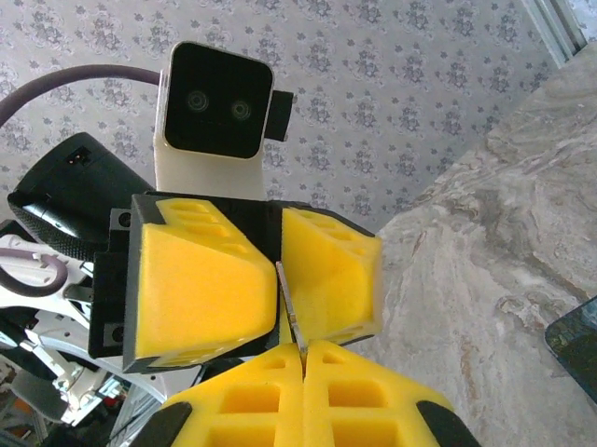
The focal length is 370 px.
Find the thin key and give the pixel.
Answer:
(284,290)

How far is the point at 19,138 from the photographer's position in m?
0.609

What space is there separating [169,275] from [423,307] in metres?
0.432

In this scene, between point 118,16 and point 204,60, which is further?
point 118,16

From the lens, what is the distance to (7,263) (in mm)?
331

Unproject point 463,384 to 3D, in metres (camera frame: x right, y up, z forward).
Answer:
(0.160, -0.158, 0.355)

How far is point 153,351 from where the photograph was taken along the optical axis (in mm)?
86

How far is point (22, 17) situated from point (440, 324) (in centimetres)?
74.4

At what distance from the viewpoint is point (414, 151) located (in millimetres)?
707

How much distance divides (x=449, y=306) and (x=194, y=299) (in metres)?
0.412

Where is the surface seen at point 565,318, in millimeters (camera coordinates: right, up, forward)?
(187, -67, 253)

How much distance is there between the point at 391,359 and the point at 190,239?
16.20 inches

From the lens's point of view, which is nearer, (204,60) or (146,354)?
(146,354)

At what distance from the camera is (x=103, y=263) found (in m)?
0.138

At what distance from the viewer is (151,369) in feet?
0.363

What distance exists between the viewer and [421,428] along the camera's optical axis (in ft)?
0.183

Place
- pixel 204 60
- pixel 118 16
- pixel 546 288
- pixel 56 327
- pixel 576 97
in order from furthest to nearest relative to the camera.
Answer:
pixel 118 16 > pixel 576 97 > pixel 56 327 > pixel 546 288 > pixel 204 60

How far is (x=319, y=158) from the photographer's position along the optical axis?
688 mm
